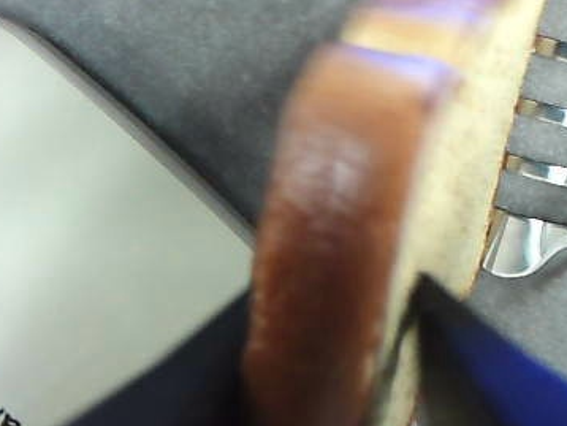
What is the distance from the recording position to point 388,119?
7.0 centimetres

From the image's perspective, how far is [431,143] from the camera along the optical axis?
75 mm

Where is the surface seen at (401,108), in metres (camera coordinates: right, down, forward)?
(0.012, -0.010, 0.070)

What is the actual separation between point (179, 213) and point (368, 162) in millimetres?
172

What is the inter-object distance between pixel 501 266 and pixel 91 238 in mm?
131

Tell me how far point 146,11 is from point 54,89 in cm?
4.2

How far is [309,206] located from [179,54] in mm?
195

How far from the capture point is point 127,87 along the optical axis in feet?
0.889

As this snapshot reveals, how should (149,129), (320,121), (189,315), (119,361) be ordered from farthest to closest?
(149,129) > (189,315) > (119,361) > (320,121)

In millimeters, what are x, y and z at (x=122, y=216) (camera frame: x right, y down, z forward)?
(-48, 1, 223)

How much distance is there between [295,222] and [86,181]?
16.1 cm

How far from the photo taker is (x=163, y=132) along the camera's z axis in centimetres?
27.3

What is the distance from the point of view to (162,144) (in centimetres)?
26.2

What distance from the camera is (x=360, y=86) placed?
0.234 feet

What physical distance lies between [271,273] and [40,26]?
228 millimetres

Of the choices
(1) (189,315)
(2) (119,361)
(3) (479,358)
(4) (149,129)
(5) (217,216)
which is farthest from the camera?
(4) (149,129)

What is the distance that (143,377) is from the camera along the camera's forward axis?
97mm

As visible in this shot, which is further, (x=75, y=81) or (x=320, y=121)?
(x=75, y=81)

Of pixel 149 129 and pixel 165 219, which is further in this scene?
pixel 149 129

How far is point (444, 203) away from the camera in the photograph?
102 millimetres

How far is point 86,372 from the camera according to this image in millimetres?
186

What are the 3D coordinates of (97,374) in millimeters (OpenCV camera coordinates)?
(-46, 40, 187)

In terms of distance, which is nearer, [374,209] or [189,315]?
[374,209]
